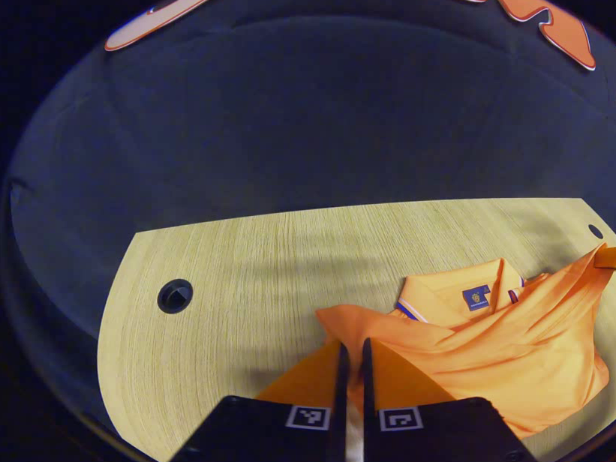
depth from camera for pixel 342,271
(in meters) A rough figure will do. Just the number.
0.28
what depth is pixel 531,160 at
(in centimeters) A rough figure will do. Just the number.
28
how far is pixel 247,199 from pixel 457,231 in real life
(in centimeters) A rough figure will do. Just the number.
32
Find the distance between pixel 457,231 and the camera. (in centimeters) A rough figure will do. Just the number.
32
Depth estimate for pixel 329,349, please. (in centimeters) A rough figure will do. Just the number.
13
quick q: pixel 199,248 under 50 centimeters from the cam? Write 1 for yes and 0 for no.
1
